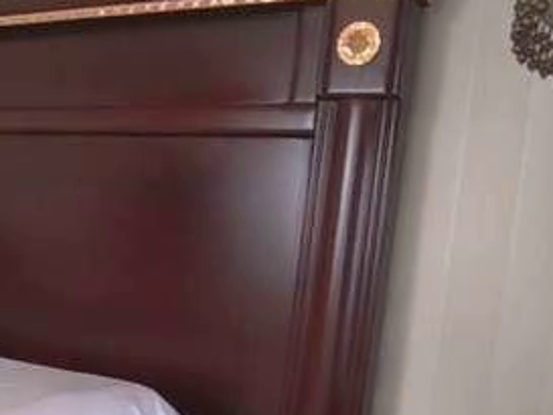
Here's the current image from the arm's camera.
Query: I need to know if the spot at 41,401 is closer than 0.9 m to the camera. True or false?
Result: True.
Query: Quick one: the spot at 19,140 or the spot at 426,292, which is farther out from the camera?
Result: The spot at 19,140.
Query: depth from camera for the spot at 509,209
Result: ~0.826 m.
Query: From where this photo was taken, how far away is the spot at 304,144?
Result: ~0.858 m.
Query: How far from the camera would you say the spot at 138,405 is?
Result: ~0.757 m.
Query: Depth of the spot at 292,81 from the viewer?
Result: ~0.870 m.
